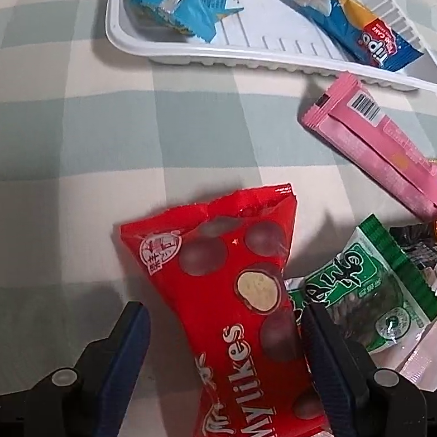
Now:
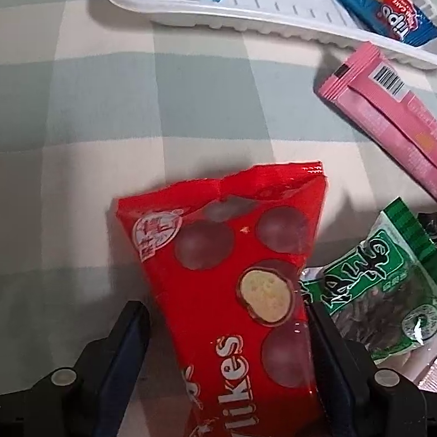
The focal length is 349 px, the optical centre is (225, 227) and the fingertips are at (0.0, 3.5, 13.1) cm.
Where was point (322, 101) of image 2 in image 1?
[305, 129]
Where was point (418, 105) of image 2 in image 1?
[393, 128]
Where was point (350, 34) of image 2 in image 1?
[329, 65]
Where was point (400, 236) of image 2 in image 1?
[374, 248]
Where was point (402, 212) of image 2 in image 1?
[375, 227]
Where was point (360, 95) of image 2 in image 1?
[339, 122]
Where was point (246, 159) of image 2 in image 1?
[238, 185]
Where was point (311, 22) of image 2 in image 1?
[293, 57]
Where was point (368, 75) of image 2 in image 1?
[346, 103]
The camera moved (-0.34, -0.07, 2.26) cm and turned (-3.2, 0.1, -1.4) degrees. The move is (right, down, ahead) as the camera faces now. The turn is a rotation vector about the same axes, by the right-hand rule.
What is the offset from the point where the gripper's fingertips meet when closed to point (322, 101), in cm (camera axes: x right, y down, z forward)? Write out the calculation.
In image 1: (305, 129)
Lens distortion: too large to triangulate
Depth ≈ 18.3 cm
Right of the camera ≈ 5.5 cm
Down from the camera ≈ -7.1 cm
From the fingertips = (right, down, depth) − fingertips = (5.5, -7.1, 18.3) − (0.0, 3.5, 13.1) = (5.5, -10.6, 5.2) cm
Between the fingers? no
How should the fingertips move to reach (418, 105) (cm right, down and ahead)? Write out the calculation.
In image 1: (393, 128)
Lens distortion: too large to triangulate
Depth ≈ 16.6 cm
Right of the camera ≈ 10.9 cm
Down from the camera ≈ -6.8 cm
From the fingertips = (right, down, depth) − fingertips = (10.9, -6.8, 16.6) − (0.0, 3.5, 13.1) = (10.9, -10.3, 3.5) cm
Between the fingers? no
